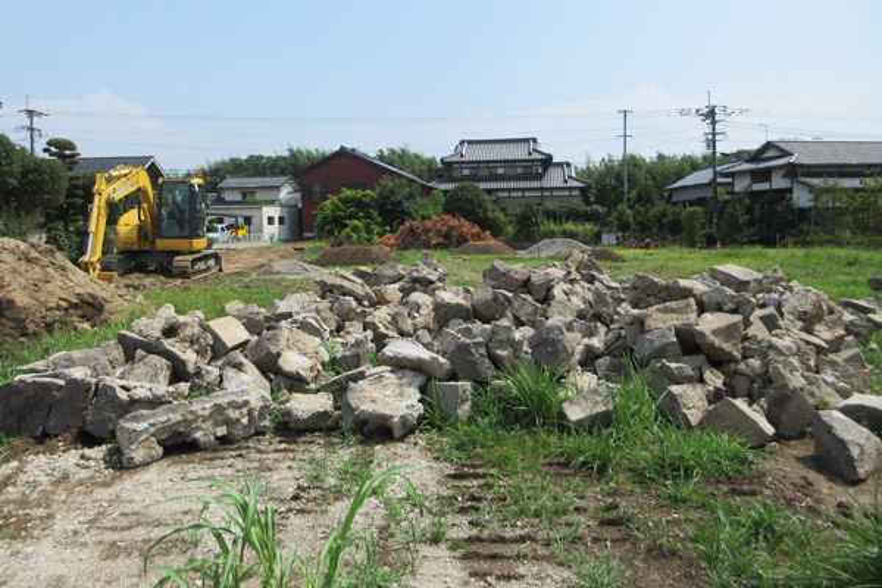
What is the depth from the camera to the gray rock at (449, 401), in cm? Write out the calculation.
Edges: (425, 394), (472, 394)
Actual size across the view ≈ 32.0 cm
Size in pixels = 472 - 425 = 47 px
Focal length ≈ 590 px
Depth = focal length × actual size / size in pixels = 590 × 32.0 / 47 = 401.7 cm
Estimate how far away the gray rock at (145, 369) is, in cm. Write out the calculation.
Edges: (122, 368), (171, 377)
Actual size across the view ≈ 36.3 cm
Size in pixels = √((171 - 122)² + (377 - 368)²) = 50 px
Depth = focal length × actual size / size in pixels = 590 × 36.3 / 50 = 428.3 cm
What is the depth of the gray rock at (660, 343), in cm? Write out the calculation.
Edges: (633, 354), (679, 343)
Actual size across the view ≈ 34.0 cm
Size in pixels = √((679 - 633)² + (354 - 343)²) = 47 px
Depth = focal length × actual size / size in pixels = 590 × 34.0 / 47 = 426.8 cm
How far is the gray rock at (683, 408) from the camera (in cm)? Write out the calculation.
Edges: (657, 405), (709, 405)
Actual size across the view ≈ 33.1 cm
Size in pixels = 709 - 657 = 52 px
Depth = focal length × actual size / size in pixels = 590 × 33.1 / 52 = 375.6 cm
